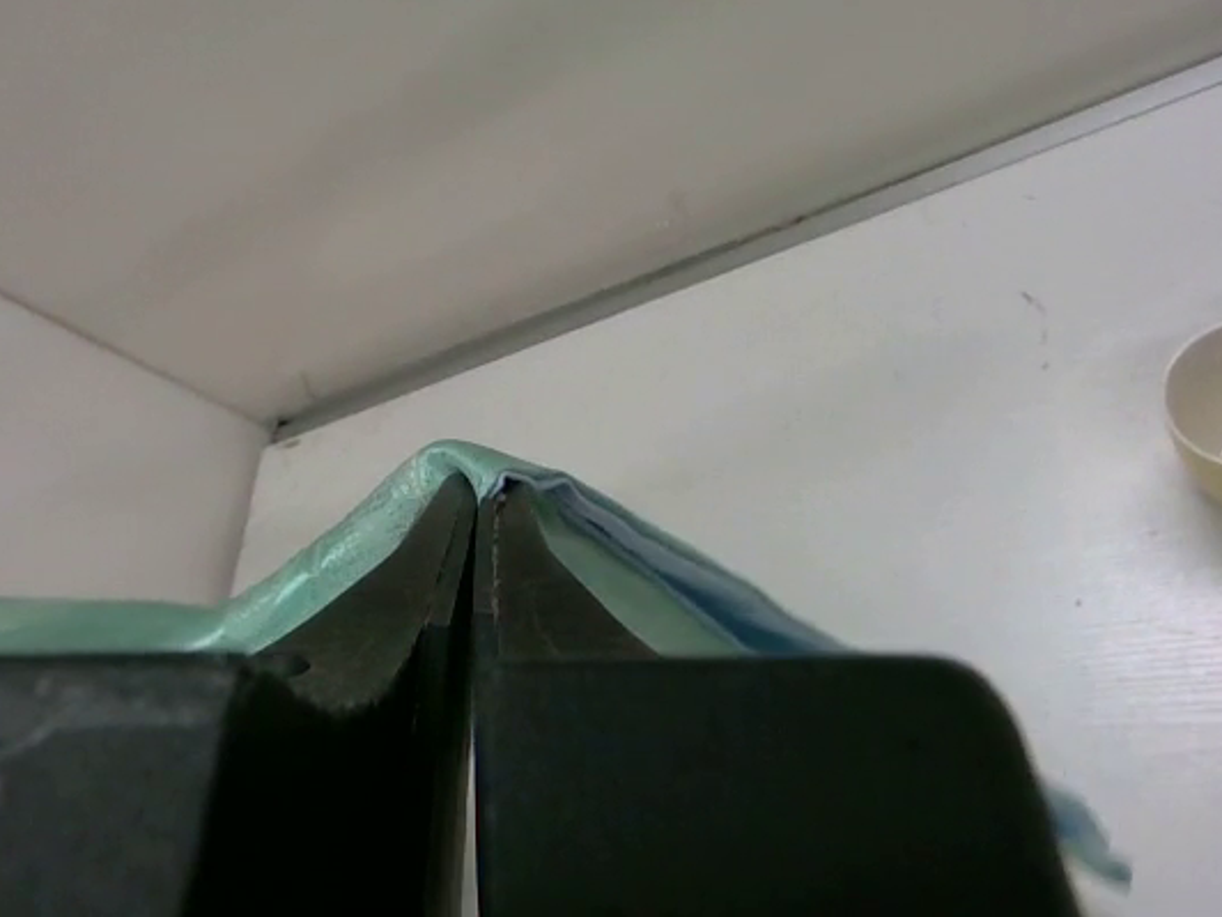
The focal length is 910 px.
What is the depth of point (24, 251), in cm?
87.1
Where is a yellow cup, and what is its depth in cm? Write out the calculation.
Pixel: (1209, 371)
Edges: (1205, 334), (1205, 492)
Span in the image = 492 - 334 = 158 px
Real span ≈ 8.0 cm
Depth = focal length × real span / span in the image = 910 × 8.0 / 158 = 46.1 cm
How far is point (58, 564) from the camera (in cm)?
89.7
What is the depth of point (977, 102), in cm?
66.0
